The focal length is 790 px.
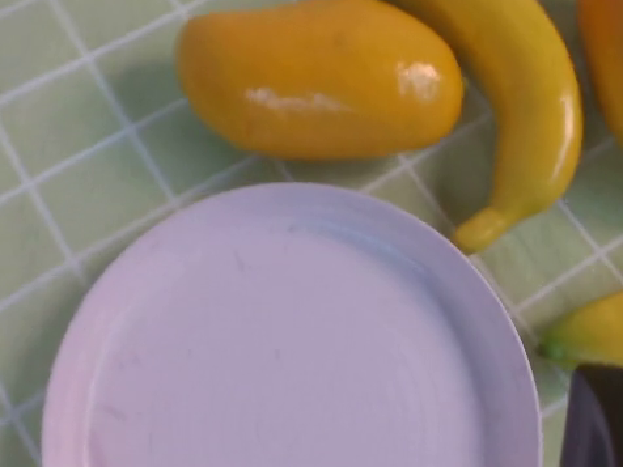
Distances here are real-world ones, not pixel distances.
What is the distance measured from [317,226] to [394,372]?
7.0 centimetres

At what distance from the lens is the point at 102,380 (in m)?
0.316

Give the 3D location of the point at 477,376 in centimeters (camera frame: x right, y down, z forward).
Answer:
(6.7, 5.8, 31.8)

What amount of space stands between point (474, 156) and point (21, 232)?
20.0cm

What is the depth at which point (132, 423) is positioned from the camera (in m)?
0.313

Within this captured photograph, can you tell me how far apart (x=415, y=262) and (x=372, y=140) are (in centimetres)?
5.5

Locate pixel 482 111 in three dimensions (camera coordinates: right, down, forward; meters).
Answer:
(0.078, -0.056, 0.362)

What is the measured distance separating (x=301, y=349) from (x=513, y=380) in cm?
8.6

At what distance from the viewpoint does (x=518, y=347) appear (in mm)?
313

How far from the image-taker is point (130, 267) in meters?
0.319

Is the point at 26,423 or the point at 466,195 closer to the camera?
the point at 26,423

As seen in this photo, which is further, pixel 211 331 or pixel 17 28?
pixel 17 28

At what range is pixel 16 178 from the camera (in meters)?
0.350

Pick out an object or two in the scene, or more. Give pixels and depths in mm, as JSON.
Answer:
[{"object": "pink plate", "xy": [289, 376], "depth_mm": 320}, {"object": "mango", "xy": [322, 75], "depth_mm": 310}]

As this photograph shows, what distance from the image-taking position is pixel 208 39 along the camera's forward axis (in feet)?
1.050

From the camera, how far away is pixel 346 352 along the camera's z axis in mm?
323

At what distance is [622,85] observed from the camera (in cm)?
32.7
